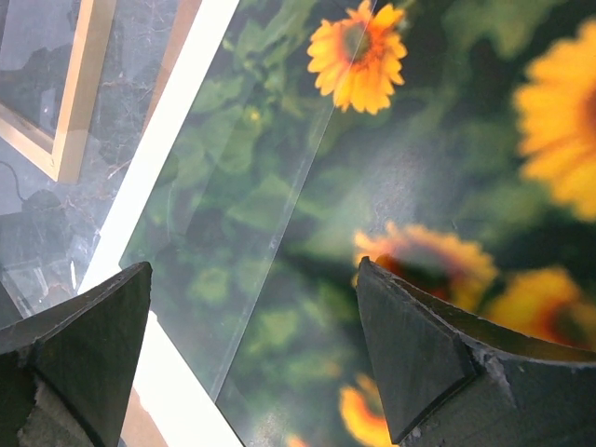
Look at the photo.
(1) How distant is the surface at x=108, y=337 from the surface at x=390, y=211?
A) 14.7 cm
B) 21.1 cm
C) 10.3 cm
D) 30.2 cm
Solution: C
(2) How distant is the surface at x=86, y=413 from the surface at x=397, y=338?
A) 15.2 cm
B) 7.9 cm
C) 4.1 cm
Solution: B
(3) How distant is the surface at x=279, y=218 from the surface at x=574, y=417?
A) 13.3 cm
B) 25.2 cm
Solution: A
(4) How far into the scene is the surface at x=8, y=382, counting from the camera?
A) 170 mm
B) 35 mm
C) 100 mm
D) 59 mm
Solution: D
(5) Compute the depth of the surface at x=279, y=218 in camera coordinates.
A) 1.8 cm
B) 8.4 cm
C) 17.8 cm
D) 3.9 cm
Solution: C
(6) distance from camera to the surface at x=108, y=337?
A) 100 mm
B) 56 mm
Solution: A
